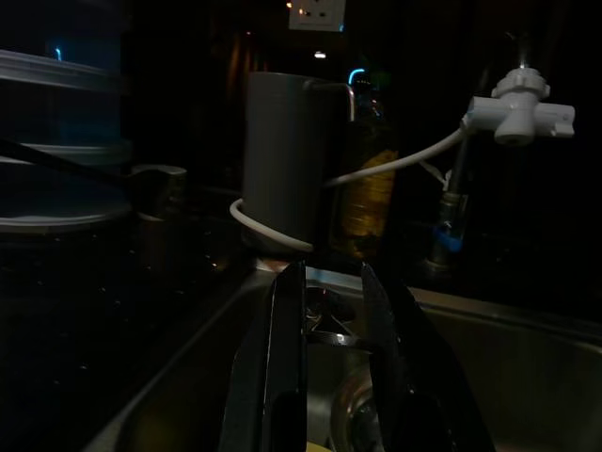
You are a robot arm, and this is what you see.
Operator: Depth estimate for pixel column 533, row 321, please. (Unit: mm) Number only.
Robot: 462
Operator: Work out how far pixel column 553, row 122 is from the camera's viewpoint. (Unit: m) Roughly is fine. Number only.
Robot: 0.33
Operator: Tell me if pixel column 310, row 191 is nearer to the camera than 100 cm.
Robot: Yes.
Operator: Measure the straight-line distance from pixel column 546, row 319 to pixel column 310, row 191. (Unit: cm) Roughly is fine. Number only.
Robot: 33
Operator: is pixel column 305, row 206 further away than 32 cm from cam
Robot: Yes.
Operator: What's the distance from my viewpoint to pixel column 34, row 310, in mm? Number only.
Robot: 308
